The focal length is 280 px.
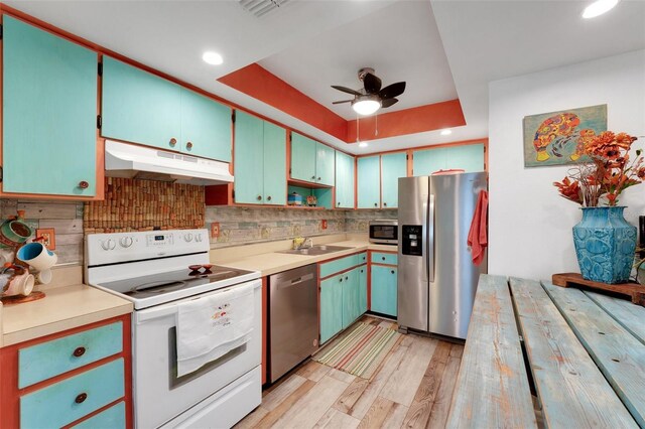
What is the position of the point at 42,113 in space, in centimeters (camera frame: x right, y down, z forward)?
(-135, -49, 133)

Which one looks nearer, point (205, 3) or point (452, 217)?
point (205, 3)

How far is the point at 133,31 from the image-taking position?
55.6 inches

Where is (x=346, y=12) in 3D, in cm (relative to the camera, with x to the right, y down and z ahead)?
(11, -94, 129)

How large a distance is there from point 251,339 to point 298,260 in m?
0.75

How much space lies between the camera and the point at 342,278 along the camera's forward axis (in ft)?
9.77

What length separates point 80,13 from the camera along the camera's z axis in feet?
4.19

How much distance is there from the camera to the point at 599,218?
4.54ft

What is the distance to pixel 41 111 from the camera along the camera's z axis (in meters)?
1.33

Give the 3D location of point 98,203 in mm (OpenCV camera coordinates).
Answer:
(-1377, -65, 1699)

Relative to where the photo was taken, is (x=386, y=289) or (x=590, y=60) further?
(x=386, y=289)

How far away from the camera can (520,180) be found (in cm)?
183

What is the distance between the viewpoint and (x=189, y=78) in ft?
6.10

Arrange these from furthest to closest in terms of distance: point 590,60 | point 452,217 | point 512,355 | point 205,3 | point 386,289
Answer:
point 386,289 > point 452,217 > point 590,60 > point 205,3 > point 512,355

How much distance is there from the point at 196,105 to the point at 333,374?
2.36 meters

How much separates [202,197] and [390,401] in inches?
83.3

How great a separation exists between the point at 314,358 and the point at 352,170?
2476 millimetres

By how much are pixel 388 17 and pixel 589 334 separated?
6.15ft

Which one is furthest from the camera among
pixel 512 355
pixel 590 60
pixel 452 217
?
pixel 452 217

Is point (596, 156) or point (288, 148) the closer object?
point (596, 156)

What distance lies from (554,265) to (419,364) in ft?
4.53

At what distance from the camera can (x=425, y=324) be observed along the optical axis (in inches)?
116

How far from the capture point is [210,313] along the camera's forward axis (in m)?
1.54
